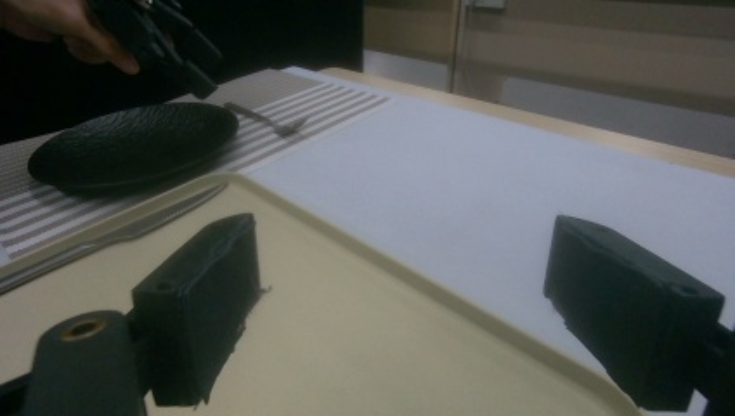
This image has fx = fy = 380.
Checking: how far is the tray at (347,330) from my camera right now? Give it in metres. 0.233 m
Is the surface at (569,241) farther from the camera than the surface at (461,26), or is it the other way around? the surface at (461,26)
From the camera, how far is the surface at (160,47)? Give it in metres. 0.350 m
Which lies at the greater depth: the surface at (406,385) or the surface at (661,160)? the surface at (661,160)
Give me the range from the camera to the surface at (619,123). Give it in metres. 1.356 m
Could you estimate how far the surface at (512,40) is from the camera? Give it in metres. 1.389 m
